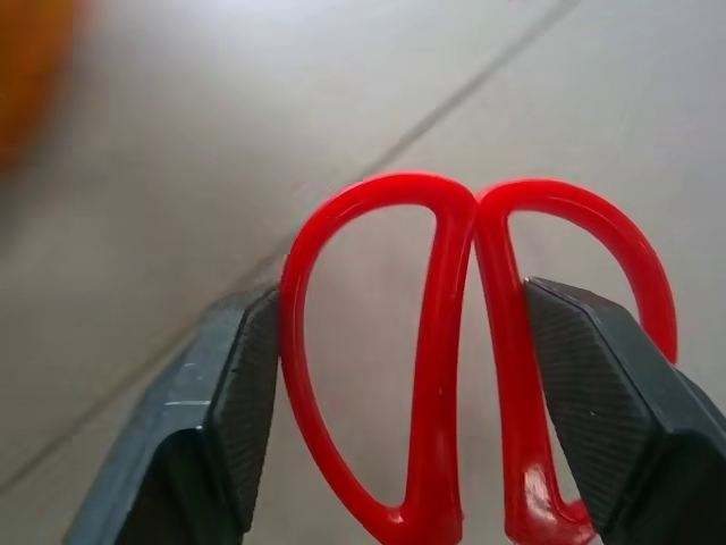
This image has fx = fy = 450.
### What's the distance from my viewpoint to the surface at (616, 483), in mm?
It's about 64mm away.

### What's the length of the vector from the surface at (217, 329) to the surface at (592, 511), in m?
0.066m or so.

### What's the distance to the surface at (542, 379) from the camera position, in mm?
87mm.

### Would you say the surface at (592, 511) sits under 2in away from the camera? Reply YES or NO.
NO

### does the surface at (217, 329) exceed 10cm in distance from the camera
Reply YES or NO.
NO

